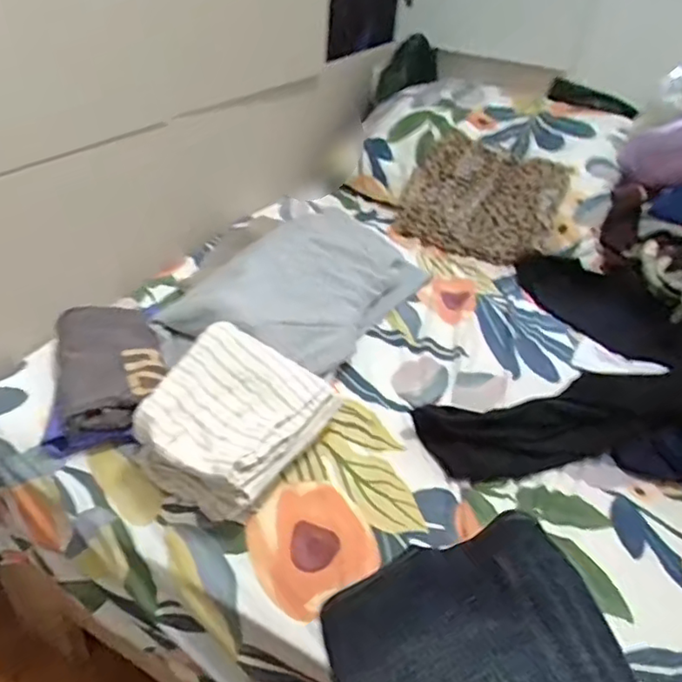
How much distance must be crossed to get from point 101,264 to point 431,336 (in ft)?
2.63

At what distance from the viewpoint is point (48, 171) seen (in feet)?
4.21

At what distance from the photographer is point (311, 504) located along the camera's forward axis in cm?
72.4

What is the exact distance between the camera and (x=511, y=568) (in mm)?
467

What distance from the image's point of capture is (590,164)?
122.5cm

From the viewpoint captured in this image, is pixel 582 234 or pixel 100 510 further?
pixel 582 234

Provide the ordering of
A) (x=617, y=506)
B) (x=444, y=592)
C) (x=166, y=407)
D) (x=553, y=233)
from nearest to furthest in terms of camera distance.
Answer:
(x=444, y=592) → (x=166, y=407) → (x=617, y=506) → (x=553, y=233)

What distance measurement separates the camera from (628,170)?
118.5 centimetres

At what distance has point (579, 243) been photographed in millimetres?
1143

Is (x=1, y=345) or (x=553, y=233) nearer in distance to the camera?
(x=553, y=233)

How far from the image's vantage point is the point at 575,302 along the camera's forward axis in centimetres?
111.6

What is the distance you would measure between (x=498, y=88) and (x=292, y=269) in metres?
0.79

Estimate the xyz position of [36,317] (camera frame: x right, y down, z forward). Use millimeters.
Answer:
(-684, -54, 1399)

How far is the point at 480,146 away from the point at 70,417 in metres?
0.92

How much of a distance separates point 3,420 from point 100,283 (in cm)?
66.8

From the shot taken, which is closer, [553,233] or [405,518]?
[405,518]

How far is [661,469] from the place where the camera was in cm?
78.7

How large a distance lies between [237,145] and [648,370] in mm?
887

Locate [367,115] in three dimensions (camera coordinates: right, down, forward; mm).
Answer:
(61, -517, 1422)

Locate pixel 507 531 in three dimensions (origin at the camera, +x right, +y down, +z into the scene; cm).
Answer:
(13.0, 14.9, 48.6)

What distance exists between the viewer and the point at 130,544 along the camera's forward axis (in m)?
0.70

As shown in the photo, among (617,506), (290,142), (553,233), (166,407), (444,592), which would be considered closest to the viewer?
(444,592)

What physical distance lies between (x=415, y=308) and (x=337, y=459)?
37.1 cm
